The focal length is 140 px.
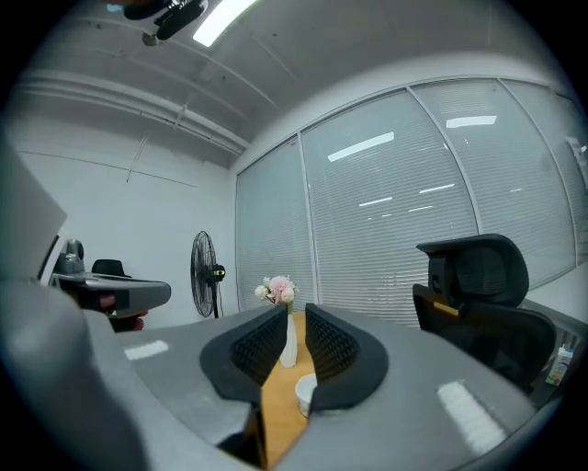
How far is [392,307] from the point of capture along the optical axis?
0.69 m

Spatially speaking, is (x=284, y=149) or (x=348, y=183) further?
(x=284, y=149)

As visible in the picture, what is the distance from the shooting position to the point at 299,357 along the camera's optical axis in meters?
0.45

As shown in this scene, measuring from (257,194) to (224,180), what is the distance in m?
0.85

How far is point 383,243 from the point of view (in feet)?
2.56

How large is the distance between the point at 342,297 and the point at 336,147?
1.17m

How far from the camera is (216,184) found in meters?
1.83

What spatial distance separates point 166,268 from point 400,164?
2281 millimetres

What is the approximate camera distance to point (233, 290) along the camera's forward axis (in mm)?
1639

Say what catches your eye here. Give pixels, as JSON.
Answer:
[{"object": "vase", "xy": [288, 342]}, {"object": "cup", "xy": [304, 393]}]

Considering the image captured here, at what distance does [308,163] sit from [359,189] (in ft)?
1.77

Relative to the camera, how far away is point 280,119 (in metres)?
1.46

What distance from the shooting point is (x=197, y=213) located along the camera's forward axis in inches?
61.36

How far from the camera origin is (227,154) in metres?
2.09

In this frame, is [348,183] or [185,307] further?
[185,307]

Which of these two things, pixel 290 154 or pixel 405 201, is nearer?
pixel 405 201

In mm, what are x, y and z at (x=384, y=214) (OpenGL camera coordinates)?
(569, 128, -789)

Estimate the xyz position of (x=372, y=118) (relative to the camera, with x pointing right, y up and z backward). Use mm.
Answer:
(628, 944, -839)
